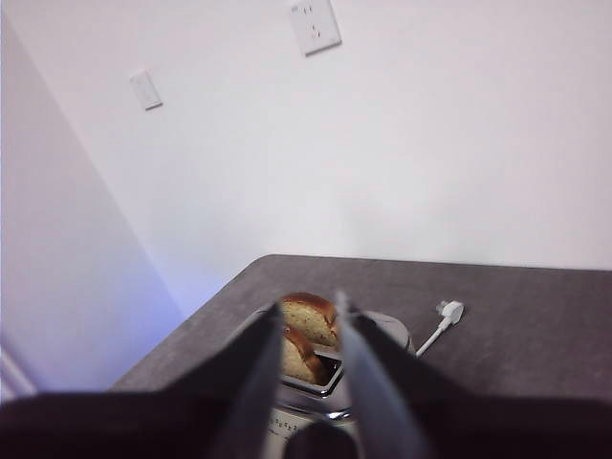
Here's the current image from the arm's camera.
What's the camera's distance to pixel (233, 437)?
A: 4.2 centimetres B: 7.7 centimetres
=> B
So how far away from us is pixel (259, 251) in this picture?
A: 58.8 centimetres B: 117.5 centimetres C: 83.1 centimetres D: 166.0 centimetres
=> B
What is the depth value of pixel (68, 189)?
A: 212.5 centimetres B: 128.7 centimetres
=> B
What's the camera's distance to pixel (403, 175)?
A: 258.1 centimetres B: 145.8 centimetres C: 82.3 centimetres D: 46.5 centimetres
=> C
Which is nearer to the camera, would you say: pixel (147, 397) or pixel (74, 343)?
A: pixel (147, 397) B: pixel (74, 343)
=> A
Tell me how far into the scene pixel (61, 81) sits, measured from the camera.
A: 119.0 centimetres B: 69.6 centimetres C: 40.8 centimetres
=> A
